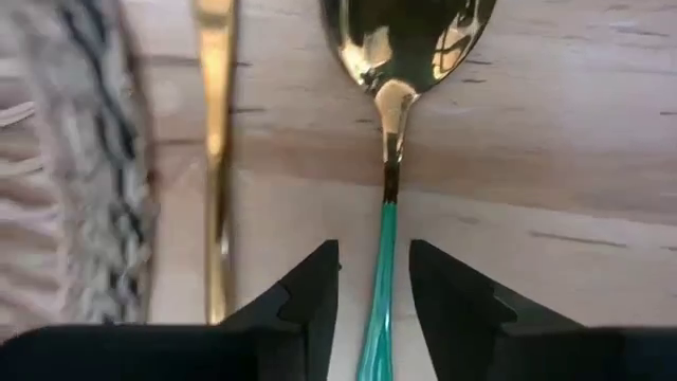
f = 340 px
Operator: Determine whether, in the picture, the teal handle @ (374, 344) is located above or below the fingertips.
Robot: Below.
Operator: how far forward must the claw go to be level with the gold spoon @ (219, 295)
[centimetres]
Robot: ~0.7 cm.
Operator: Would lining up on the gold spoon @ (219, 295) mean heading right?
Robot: Nope.
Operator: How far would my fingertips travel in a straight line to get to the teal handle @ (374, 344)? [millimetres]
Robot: ~39 mm.
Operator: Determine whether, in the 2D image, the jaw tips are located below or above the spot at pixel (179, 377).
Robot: Above.
